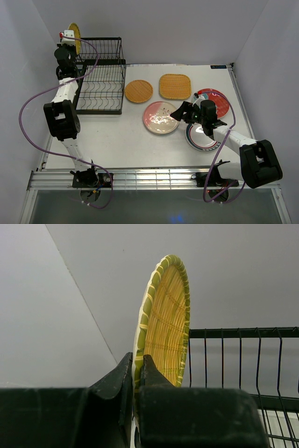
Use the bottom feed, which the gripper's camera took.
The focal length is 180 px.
How far away from the viewer does the spot at x=45, y=377 sit? [cm]
Answer:
Around 26.9 cm.
Hey, which is nearer the camera, the spot at x=109, y=389 or the plate @ x=168, y=317?
Answer:
Looks like the spot at x=109, y=389.
I want to know how far the spot at x=45, y=377 is from the spot at x=164, y=293. [cm]
Answer:
Somewhere around 21.7 cm.
I want to know how far the spot at x=197, y=333 is from the camera. [cm]
Answer:
27.8 cm or so.
How much distance separates the camera from the spot at x=164, y=293? [cm]
Answer:
About 16.9 cm from the camera.
How far apart are the spot at x=88, y=339 and the plate @ x=168, y=317 in real space, point to point? [cm]
Answer:
Around 21.7 cm, point to point.
